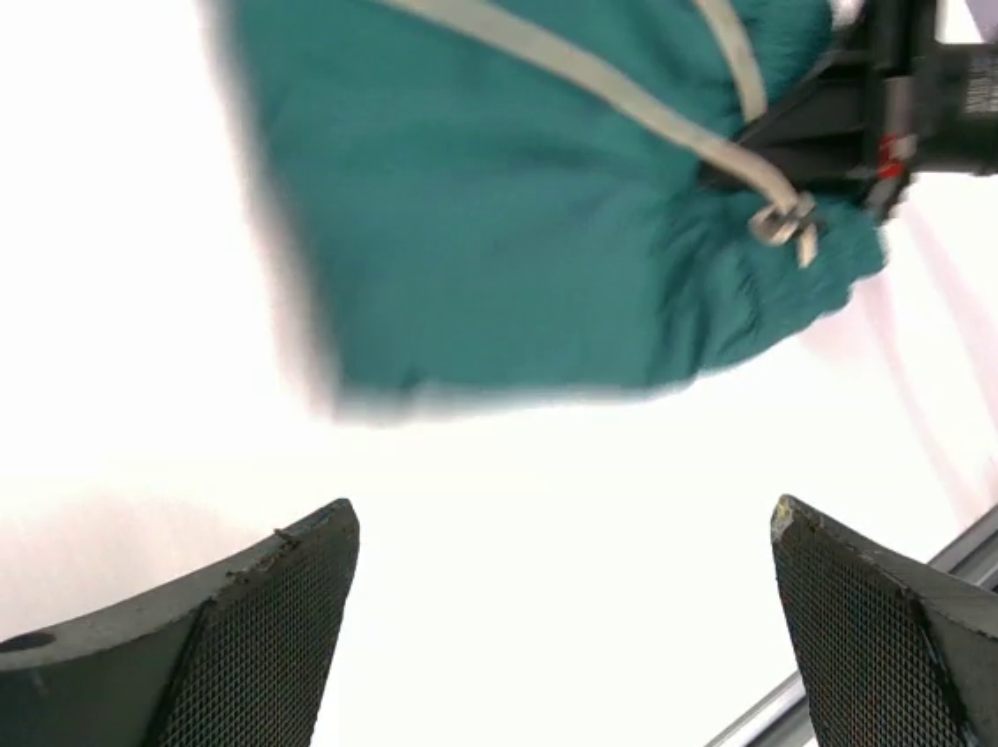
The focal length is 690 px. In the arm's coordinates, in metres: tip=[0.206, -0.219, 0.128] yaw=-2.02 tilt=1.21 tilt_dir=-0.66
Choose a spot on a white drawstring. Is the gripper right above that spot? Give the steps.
White drawstring: pixel (753, 168)
Where the gripper would land: (404, 546)
Error right in the picture: about 0.138 m
Error up in the picture: about 0.172 m
Picture right, in the arm's axes = (cos(yaw), sin(yaw)) = (cos(-2.02), sin(-2.02)) = (-0.434, -0.901)
Picture up, in the arm's axes = (-sin(yaw), cos(yaw)) = (0.901, -0.434)
Move = error right * picture right + error up * picture up = 0.138 * (-0.434, -0.901) + 0.172 * (0.901, -0.434) = (0.095, -0.199) m
Goal = tip + move = (0.206, -0.219) + (0.095, -0.199) = (0.301, -0.418) m
Distance to move = sqrt(0.095^2 + (-0.199)^2) = 0.221 m
Lined up (within 0.02 m)? 0.221 >= 0.02, so no
